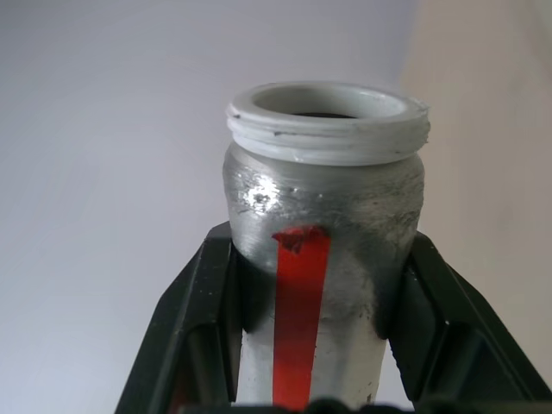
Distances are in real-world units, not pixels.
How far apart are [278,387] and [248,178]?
0.054 m

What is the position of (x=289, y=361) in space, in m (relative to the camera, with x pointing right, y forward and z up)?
(0.003, 0.078, -0.035)

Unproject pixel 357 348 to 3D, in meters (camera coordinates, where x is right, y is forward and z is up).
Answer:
(0.018, 0.077, -0.032)

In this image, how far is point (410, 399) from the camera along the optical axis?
0.071 metres

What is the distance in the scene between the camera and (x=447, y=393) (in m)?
0.065

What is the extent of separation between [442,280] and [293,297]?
3.0cm

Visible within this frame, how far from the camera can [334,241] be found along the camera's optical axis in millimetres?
62

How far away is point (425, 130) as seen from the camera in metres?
0.062

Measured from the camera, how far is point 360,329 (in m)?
0.073

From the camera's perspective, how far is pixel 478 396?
0.061m

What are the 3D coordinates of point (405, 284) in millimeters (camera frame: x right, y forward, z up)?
(28, 74, -17)

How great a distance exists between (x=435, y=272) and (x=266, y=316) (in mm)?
37

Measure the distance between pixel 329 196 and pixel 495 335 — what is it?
0.129 ft

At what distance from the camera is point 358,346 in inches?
3.00

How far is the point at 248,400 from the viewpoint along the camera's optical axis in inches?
3.79

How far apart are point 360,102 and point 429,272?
0.128ft

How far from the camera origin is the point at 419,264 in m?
0.072
